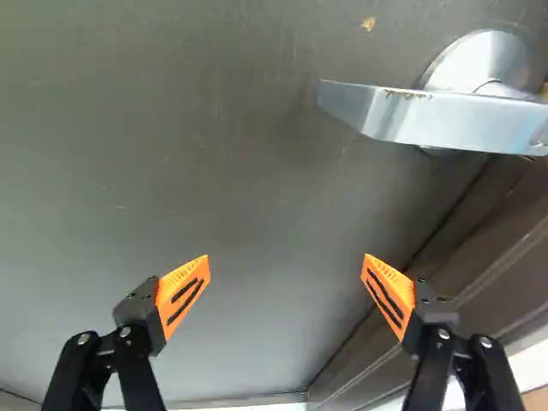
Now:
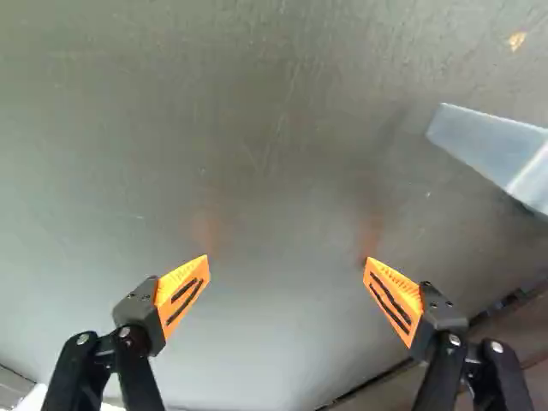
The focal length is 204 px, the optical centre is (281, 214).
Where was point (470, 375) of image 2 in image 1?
on the gripper
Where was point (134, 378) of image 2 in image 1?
on the gripper
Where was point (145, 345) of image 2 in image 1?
on the gripper
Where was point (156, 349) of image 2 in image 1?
on the gripper
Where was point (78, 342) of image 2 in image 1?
on the gripper
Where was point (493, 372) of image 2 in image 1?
on the gripper
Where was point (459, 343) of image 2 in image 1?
on the gripper
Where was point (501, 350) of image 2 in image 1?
on the gripper
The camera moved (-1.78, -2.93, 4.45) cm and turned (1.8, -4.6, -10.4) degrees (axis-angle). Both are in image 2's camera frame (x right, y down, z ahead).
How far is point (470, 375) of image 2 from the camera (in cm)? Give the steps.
Same point in image 1: it moves with the camera, so can't triangulate
Depth ≈ 9.8 cm
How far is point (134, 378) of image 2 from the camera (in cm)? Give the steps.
Same point in image 1: it moves with the camera, so can't triangulate
Depth ≈ 8.4 cm
